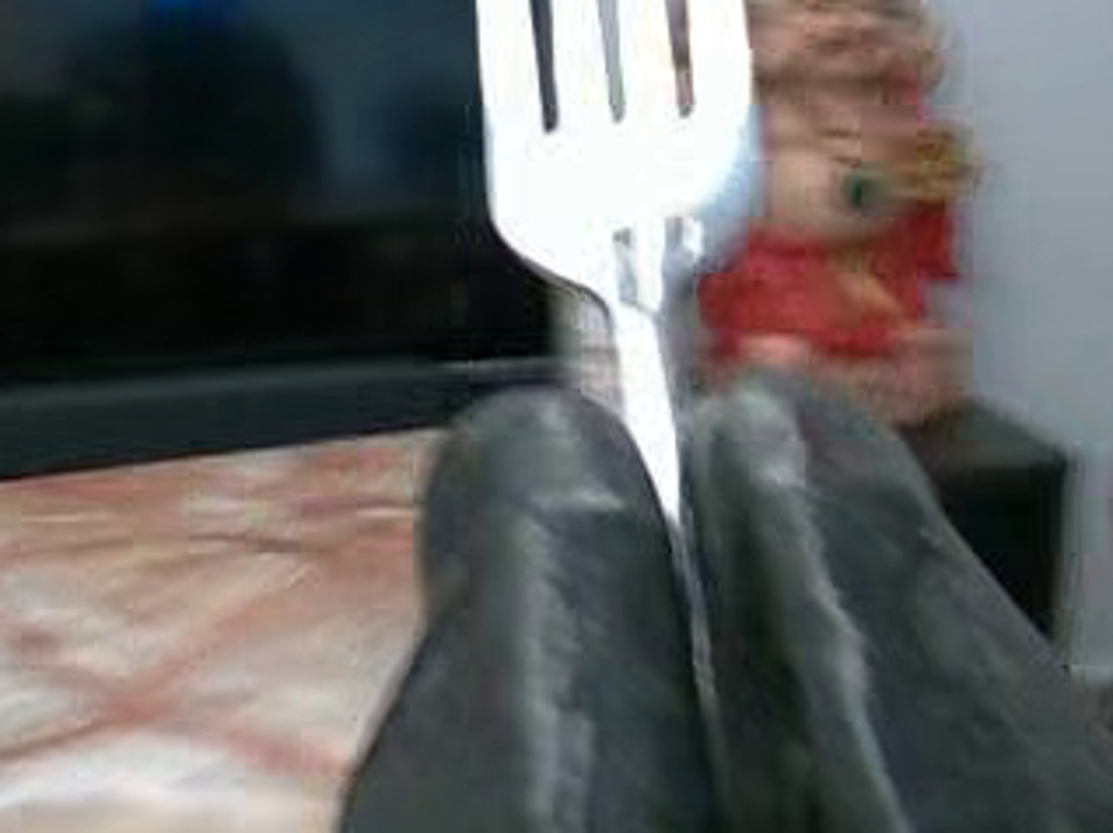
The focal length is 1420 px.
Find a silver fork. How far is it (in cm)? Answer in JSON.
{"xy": [628, 201], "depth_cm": 11.7}
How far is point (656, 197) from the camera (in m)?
0.117
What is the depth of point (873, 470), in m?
0.080
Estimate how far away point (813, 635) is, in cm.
6.8
